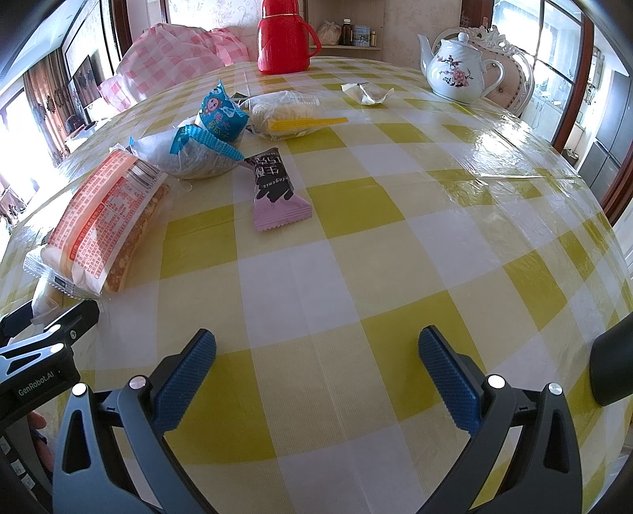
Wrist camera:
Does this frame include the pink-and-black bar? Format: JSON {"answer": true}
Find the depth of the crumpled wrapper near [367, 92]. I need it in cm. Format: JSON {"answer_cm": 28.7}
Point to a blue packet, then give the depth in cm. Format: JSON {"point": [217, 115], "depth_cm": 18.0}
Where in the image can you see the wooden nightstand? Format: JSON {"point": null}
